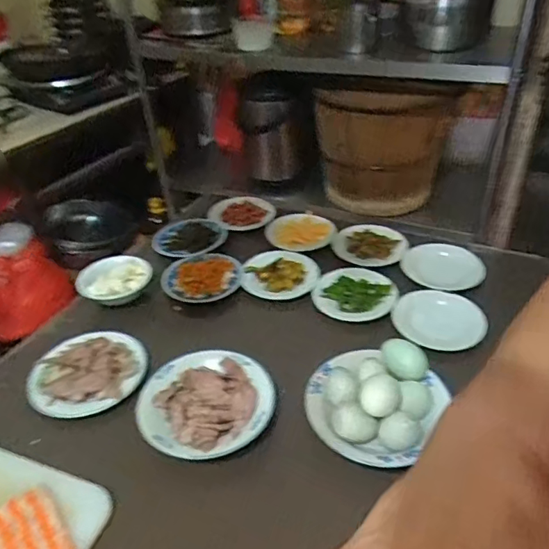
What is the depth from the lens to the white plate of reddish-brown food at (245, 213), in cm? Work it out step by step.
Opposite edges: (207, 213), (276, 212)
Actual size parallel to the image plane ~ 13.6 cm
Size in pixels = sqrt((276 - 207)**2 + (213 - 212)**2) = 69 px
Focal length ~ 500 px
Distance from the camera = focal length * actual size / size in pixels = 500 * 13.6 / 69 = 98.6 cm
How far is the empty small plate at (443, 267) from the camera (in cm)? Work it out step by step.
Opposite edges: (399, 262), (486, 275)
Actual size parallel to the image plane ~ 14.5 cm
Size in pixels = sqrt((486 - 399)**2 + (275 - 262)**2) = 88 px
Distance from the camera = focal length * actual size / size in pixels = 500 * 14.5 / 88 = 82.4 cm
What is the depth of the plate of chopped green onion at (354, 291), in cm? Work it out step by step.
Opposite edges: (311, 295), (398, 295)
Actual size parallel to the image plane ~ 13.7 cm
Size in pixels = 398 - 311 = 87 px
Distance from the camera = focal length * actual size / size in pixels = 500 * 13.7 / 87 = 78.7 cm
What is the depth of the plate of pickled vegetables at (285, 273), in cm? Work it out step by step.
Opposite edges: (241, 276), (320, 275)
Actual size parallel to the image plane ~ 13.1 cm
Size in pixels = sqrt((320 - 241)**2 + (276 - 275)**2) = 79 px
Distance from the camera = focal length * actual size / size in pixels = 500 * 13.1 / 79 = 82.9 cm
